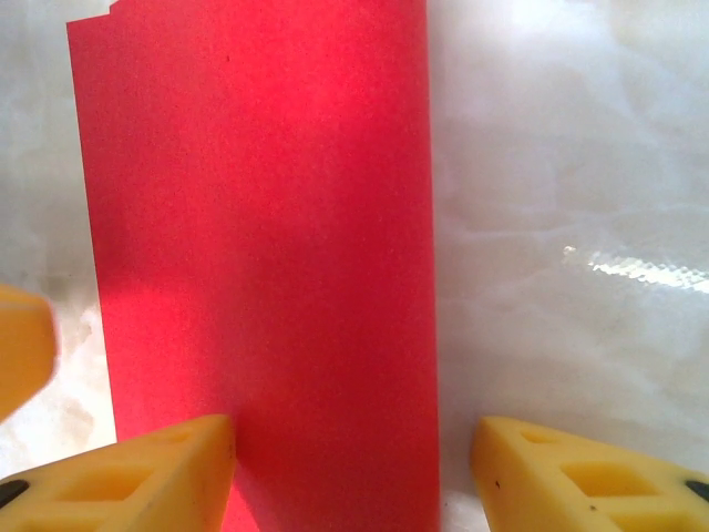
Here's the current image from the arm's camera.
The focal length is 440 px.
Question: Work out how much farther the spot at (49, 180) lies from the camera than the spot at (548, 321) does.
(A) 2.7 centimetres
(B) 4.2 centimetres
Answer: (A)

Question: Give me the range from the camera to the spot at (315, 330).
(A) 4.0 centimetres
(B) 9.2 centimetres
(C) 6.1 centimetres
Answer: (B)

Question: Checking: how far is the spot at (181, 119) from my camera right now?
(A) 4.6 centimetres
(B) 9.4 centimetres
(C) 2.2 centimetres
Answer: (B)

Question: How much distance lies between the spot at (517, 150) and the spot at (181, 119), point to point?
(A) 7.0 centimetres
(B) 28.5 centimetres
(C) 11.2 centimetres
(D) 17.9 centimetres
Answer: (A)

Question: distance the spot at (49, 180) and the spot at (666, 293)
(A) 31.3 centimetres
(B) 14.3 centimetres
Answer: (B)

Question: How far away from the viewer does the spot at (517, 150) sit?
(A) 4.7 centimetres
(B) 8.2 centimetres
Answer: (B)

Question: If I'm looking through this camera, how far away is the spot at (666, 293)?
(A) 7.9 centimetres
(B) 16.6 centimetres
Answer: (A)

